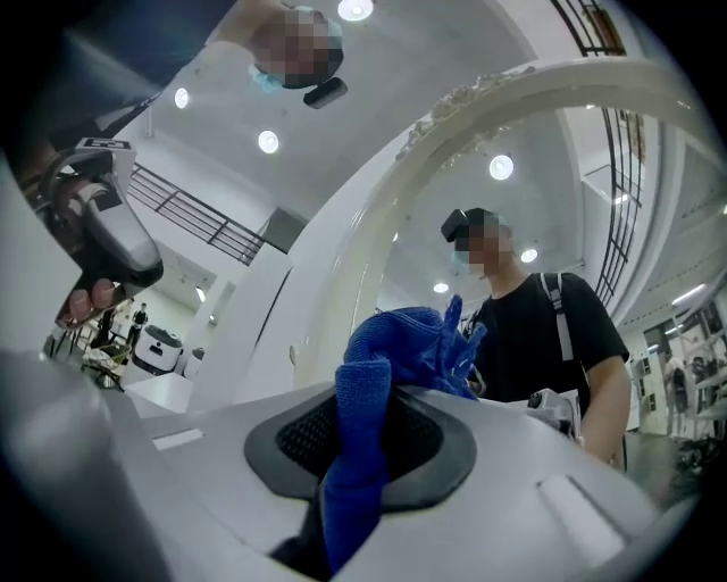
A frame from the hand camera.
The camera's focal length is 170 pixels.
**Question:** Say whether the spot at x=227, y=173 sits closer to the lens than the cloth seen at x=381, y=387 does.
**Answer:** No

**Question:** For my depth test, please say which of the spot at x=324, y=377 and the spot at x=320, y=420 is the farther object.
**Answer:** The spot at x=324, y=377

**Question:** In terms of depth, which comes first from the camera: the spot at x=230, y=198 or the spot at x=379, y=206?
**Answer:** The spot at x=379, y=206

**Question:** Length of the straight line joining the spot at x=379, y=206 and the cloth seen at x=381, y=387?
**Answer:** 25 cm

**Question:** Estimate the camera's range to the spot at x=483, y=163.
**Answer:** 299 cm

